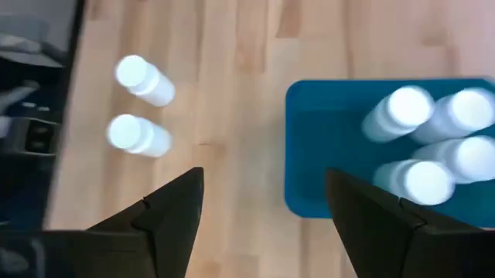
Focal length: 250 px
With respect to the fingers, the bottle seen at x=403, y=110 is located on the right.
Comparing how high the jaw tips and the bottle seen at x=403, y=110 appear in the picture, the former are lower.
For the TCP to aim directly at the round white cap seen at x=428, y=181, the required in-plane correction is 14.0 cm right and 5.1 cm down.
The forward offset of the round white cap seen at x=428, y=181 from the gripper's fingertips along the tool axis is 8.5 cm.
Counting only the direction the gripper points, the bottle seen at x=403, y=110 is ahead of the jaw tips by 12.3 cm.
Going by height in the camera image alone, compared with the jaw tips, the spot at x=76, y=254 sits lower.
